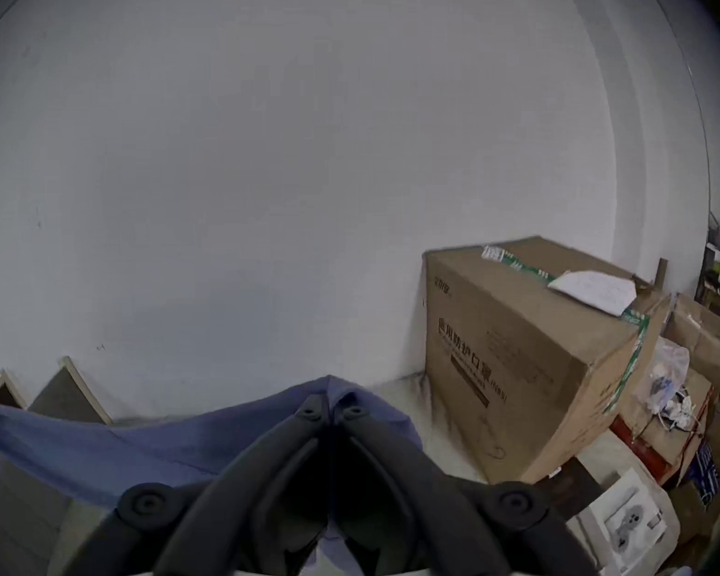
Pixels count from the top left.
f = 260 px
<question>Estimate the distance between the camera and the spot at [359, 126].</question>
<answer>~63.5 centimeters</answer>
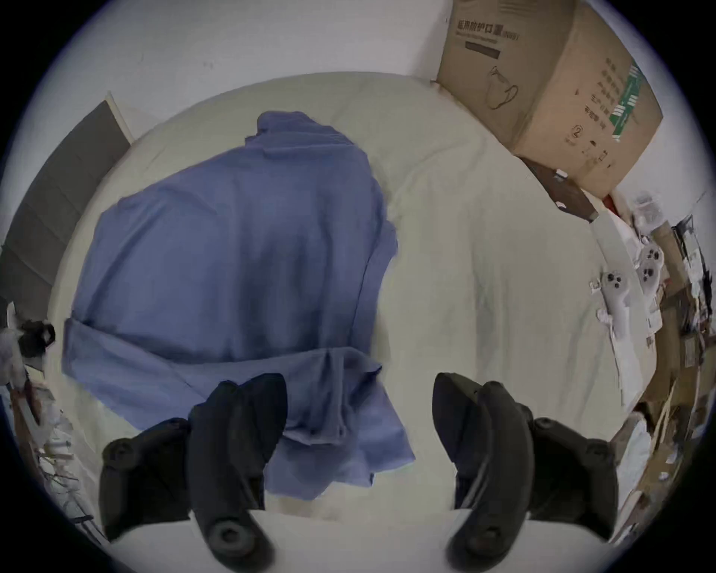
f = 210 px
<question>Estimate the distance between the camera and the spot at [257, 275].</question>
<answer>~18.5 centimeters</answer>
